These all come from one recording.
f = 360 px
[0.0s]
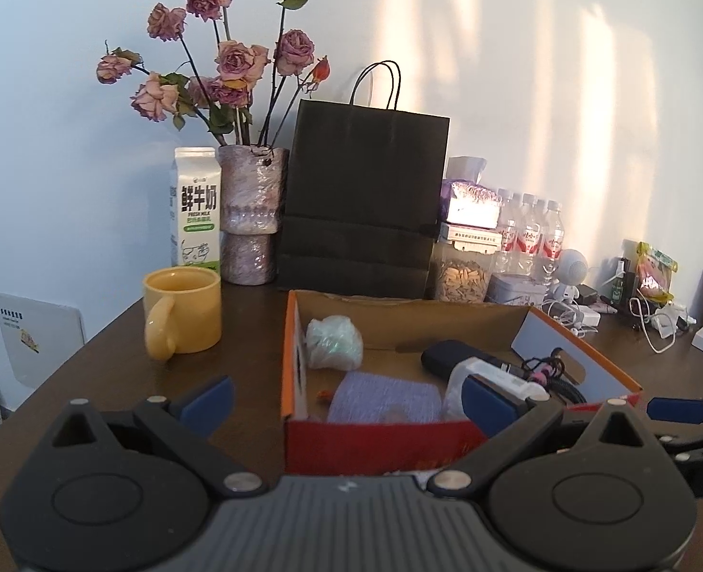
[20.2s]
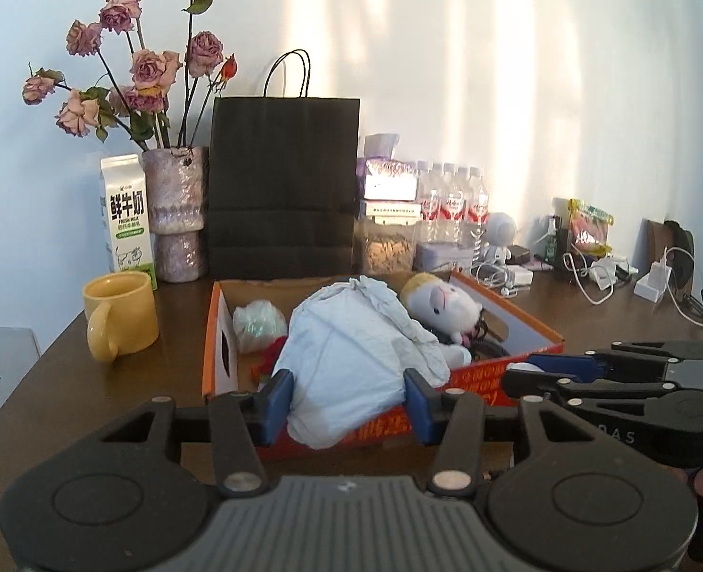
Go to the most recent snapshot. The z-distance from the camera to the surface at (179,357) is thirty-eight centimetres.
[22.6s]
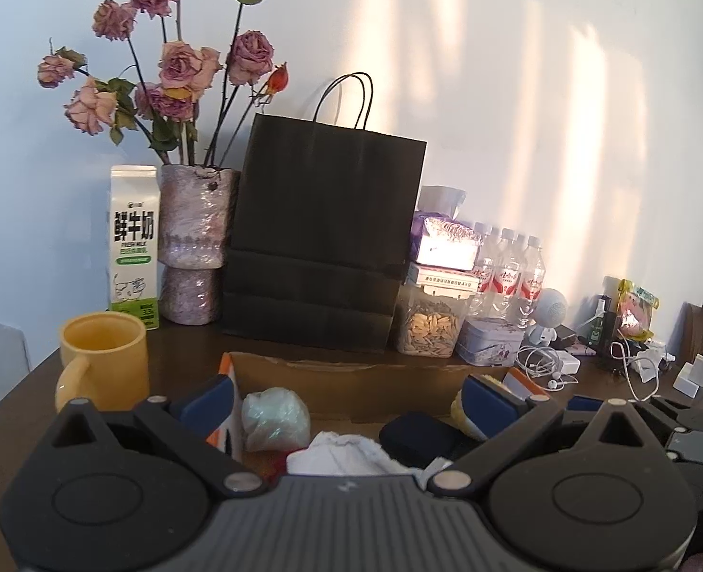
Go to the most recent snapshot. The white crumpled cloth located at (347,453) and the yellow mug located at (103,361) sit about twenty-three centimetres from each other.
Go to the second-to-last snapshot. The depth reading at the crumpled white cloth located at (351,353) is fifteen centimetres.
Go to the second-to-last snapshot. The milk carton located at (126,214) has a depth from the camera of forty-nine centimetres.
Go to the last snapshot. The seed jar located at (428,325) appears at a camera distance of fifty-five centimetres.
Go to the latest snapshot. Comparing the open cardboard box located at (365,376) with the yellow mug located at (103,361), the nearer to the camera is the yellow mug.
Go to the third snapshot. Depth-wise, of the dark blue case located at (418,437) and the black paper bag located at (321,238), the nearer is the dark blue case.
